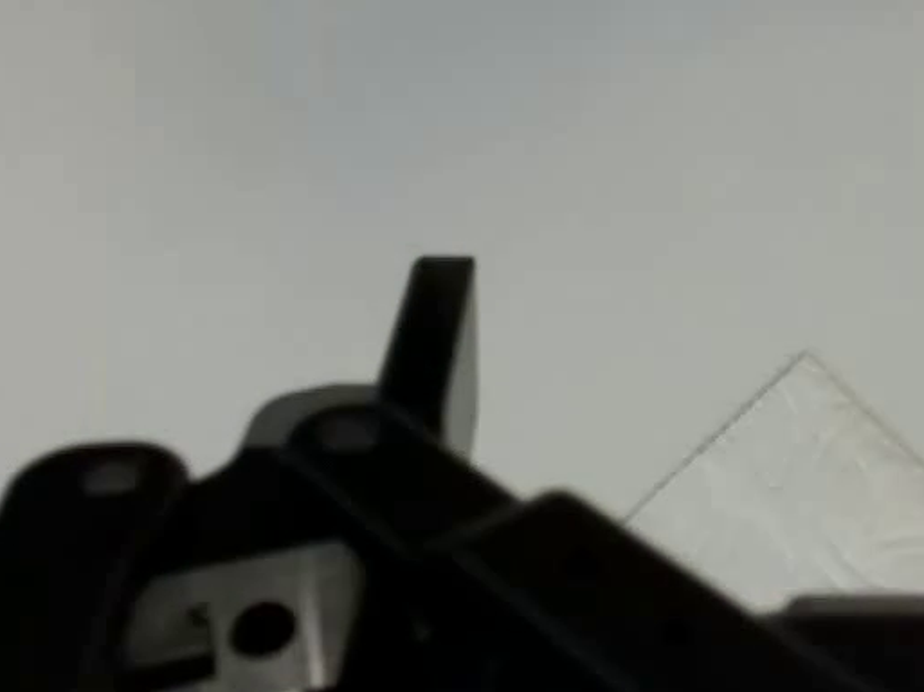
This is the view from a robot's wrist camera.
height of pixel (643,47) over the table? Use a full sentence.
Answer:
Relative to the table, the height of pixel (643,47) is 0 mm.
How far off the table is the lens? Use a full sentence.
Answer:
The camera is 310 mm above the table.
